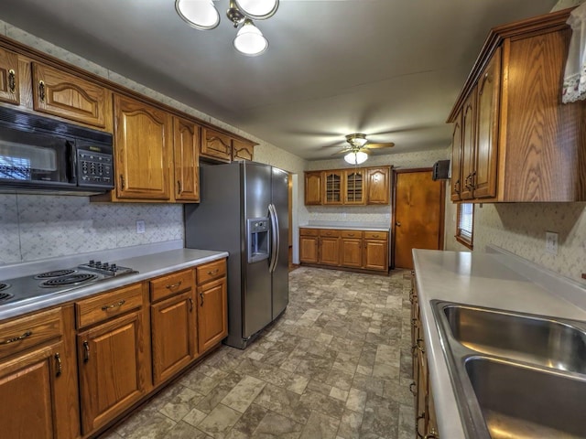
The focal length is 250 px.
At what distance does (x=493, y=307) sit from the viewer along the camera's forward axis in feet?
3.70

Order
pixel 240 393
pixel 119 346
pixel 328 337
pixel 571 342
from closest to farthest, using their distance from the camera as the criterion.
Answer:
pixel 571 342
pixel 119 346
pixel 240 393
pixel 328 337

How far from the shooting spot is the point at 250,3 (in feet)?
3.60

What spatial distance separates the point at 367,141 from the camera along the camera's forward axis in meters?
4.06

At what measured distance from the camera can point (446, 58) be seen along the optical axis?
5.96ft

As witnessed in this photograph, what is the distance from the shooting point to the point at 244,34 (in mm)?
1331

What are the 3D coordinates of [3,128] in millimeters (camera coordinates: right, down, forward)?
(-1415, -445, 1227)

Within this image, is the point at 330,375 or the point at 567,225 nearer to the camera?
the point at 567,225

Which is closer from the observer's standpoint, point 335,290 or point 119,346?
point 119,346

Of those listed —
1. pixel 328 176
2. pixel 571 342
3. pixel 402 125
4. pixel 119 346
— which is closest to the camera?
pixel 571 342

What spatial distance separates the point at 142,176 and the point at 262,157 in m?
2.33

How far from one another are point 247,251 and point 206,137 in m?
1.20

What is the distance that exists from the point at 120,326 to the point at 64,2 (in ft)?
5.94

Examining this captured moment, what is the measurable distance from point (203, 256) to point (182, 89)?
1.55 m

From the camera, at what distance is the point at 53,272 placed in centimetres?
158

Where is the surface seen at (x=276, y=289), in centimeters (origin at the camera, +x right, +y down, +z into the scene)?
(-19, 77, 277)

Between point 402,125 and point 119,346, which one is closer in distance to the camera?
point 119,346

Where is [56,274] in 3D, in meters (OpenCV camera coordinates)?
(-1.43, 0.33, 1.52)

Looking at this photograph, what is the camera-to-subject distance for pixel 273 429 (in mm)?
1505

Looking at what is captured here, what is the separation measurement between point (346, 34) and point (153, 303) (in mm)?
2152

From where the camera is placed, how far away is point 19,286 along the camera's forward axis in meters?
1.32

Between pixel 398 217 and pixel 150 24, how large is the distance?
4833 mm

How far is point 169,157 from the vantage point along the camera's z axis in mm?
2117
